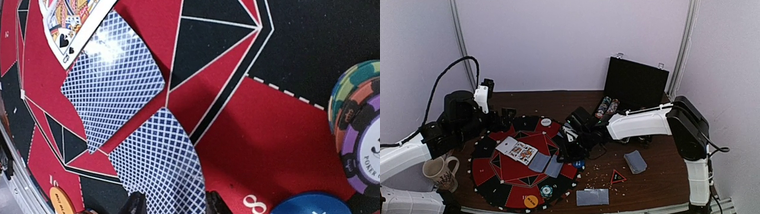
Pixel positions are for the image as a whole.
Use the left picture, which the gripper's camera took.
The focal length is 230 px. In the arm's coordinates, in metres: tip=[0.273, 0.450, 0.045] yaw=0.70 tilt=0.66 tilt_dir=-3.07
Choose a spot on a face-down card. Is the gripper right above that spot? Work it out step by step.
Face-down card: at (155, 169)
Spot straight below the gripper: (185, 191)
Error right in the picture ≈ -0.023 m
Error up in the picture ≈ 0.005 m
Picture right, in the arm's axes = (cos(yaw), sin(yaw)) = (cos(0.70), sin(0.70)) = (0.765, 0.644)
Picture up, in the arm's axes = (-sin(yaw), cos(yaw)) = (-0.644, 0.765)
Move = error right × picture right + error up × picture up = -0.023 × (0.765, 0.644) + 0.005 × (-0.644, 0.765) = (-0.021, -0.011) m
Goal = tip + move = (0.273, 0.450) + (-0.021, -0.011) = (0.252, 0.439) m
Length of the move = √((-0.021)² + (-0.011)²) = 0.024 m
Lined up (within 0.02 m)? 0.024 ≥ 0.02, so no
